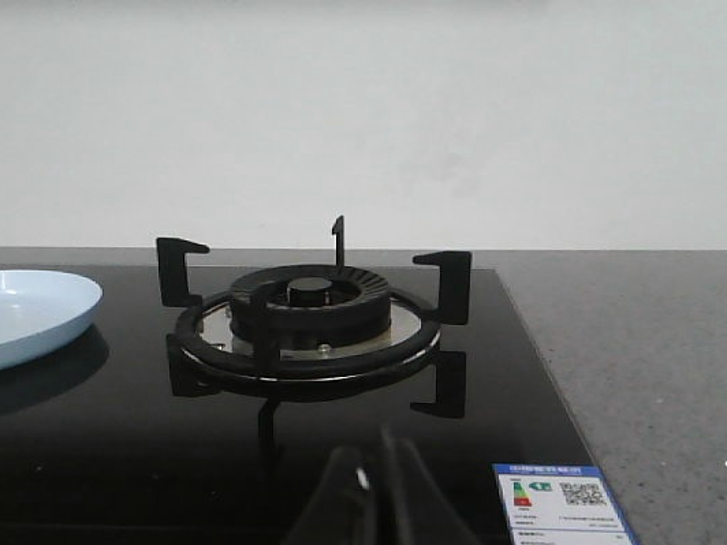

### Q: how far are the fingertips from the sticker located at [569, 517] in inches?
Roughly 6.9 inches.

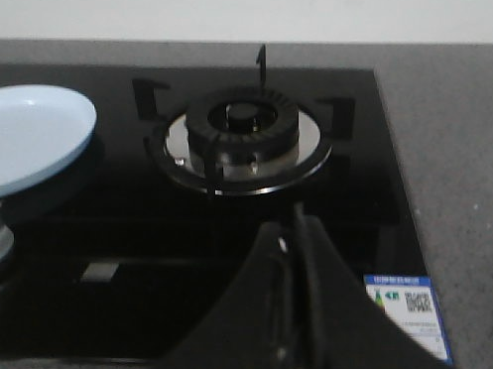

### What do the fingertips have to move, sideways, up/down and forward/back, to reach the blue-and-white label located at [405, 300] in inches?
3.1 inches to the right, 6.1 inches down and 6.7 inches forward.

